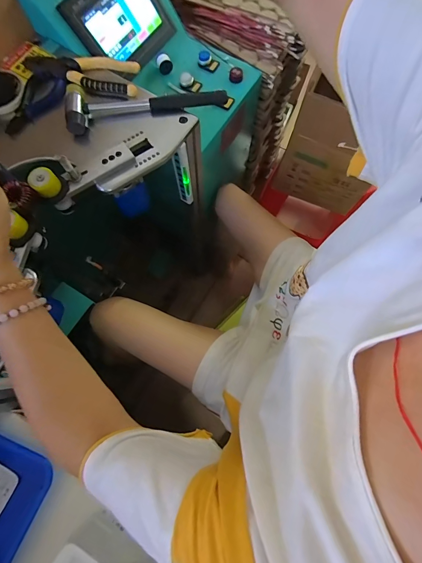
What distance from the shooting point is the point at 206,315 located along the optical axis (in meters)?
1.28

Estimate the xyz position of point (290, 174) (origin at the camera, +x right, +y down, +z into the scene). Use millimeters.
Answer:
(200, -268, 728)

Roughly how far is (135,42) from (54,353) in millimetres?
631

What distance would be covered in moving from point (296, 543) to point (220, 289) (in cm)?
109.1

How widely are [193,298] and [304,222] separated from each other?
0.57 m

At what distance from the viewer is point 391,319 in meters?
0.20

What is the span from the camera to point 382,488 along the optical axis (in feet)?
0.51

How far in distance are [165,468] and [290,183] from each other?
0.70m

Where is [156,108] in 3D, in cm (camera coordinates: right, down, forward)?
(-9.1, -29.0, 48.5)

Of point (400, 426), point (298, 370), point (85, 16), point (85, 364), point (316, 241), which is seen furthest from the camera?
point (316, 241)

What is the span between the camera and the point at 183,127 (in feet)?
1.57

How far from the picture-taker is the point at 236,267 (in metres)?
1.19

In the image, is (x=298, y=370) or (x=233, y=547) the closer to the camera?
(x=233, y=547)

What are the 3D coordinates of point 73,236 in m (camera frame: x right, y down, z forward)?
(-0.458, -0.152, 0.965)

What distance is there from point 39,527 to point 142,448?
13.94 inches

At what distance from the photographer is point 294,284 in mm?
453

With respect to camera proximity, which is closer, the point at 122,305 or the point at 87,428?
the point at 87,428

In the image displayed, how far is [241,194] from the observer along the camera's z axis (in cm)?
74.9

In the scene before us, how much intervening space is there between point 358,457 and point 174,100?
0.53 metres

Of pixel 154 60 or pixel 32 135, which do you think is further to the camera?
pixel 154 60

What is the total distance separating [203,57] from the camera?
62.4 cm

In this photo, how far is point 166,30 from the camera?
62.5 centimetres

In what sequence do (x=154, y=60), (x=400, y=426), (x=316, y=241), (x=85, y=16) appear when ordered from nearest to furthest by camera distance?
(x=400, y=426) → (x=85, y=16) → (x=154, y=60) → (x=316, y=241)
